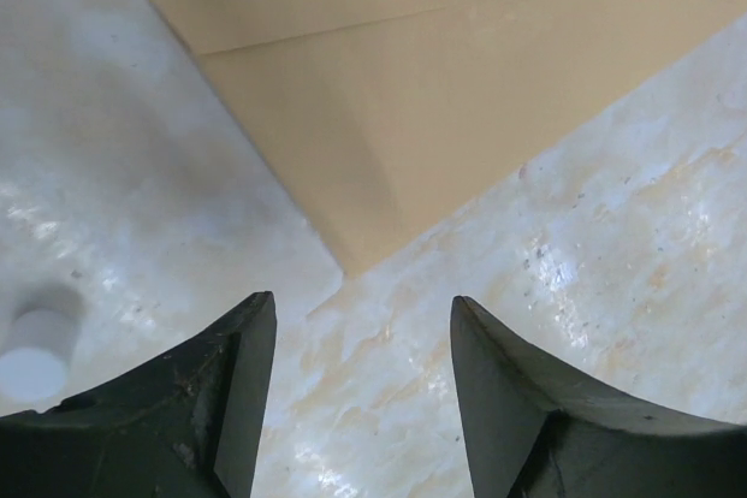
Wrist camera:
**Quick one: lateral offset from the jaws to the envelope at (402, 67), in m? Just the number. Use signs: + is left.**
-0.013

**How far ahead of the fingertips, in the direction they point, is the envelope, in m? Just the number.**
0.068

